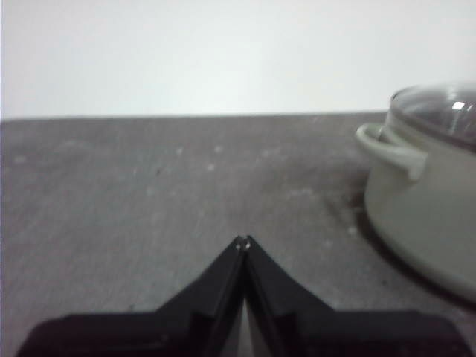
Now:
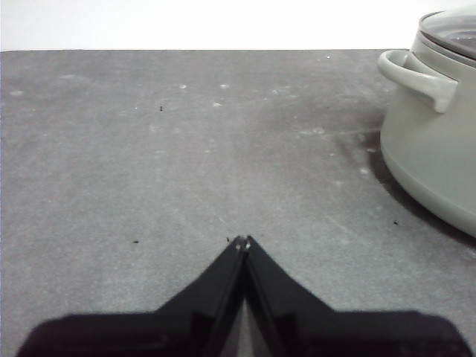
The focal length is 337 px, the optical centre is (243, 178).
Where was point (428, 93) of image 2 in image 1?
[402, 164]
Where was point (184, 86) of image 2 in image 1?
[180, 150]
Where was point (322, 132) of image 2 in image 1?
[311, 192]
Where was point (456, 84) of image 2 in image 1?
[426, 155]
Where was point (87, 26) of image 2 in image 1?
[90, 95]
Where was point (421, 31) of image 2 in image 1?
[392, 110]
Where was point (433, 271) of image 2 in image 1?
hidden
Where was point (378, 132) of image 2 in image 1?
[363, 192]
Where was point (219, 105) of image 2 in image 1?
[214, 168]
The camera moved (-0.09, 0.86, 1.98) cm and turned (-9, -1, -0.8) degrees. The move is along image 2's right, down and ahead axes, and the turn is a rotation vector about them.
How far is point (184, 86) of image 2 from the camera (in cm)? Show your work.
In image 1: (180, 150)
Lens distortion: small
Without the rotation = (180, 150) rotated by (9, 1, 0.8) degrees = (185, 95)
Shift in y = 95 - 86 = 9 px, too small to triangulate
Estimated depth ≈ 52.9 cm
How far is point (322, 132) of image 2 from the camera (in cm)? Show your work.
In image 1: (311, 192)
Lens distortion: small
Without the rotation = (311, 192) rotated by (9, 1, 0.8) degrees = (318, 140)
Shift in y = 140 - 132 = 8 px, too small to triangulate
Estimated depth ≈ 42.4 cm
